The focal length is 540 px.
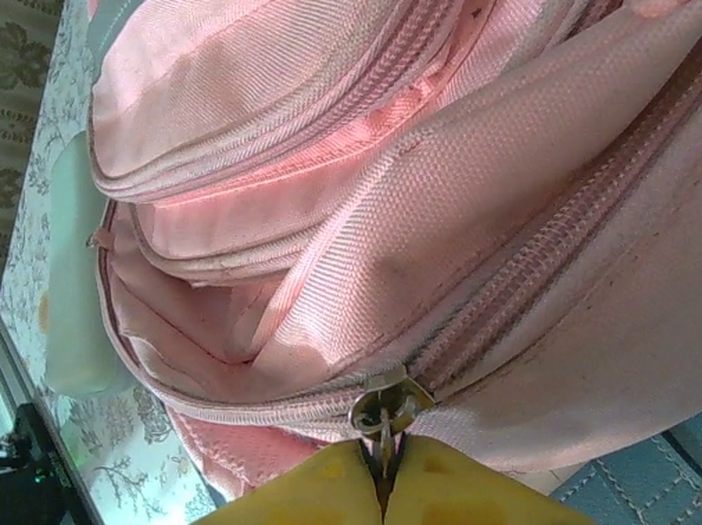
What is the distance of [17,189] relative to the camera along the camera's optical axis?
63.0 cm

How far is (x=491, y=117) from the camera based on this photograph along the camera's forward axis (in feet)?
0.24

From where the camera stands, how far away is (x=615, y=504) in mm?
141

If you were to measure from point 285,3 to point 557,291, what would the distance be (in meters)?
0.08

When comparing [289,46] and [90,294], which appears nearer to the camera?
[289,46]

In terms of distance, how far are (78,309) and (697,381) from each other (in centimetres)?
32.5

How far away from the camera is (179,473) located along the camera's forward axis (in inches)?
12.75

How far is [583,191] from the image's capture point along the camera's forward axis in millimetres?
78

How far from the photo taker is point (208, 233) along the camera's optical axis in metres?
0.16

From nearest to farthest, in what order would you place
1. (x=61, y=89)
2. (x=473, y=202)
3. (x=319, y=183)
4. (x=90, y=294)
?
1. (x=473, y=202)
2. (x=319, y=183)
3. (x=90, y=294)
4. (x=61, y=89)

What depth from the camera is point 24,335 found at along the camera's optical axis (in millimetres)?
537

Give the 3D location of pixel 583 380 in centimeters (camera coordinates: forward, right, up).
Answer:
(8.9, 3.9, -2.0)

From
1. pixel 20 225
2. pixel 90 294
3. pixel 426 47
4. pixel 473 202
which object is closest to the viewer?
pixel 473 202

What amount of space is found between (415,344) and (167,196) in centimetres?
11.8

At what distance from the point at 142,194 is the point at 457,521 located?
150mm

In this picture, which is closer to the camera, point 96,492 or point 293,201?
point 293,201

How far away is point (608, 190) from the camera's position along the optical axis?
0.253 feet

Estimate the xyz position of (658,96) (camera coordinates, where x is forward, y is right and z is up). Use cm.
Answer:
(7.6, 4.5, 2.4)

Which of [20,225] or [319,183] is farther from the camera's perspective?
[20,225]

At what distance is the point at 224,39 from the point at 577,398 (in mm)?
116

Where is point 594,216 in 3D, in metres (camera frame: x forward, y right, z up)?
(0.078, 0.036, 0.007)

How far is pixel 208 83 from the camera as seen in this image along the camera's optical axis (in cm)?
14.2

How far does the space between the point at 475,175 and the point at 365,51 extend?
3.9cm
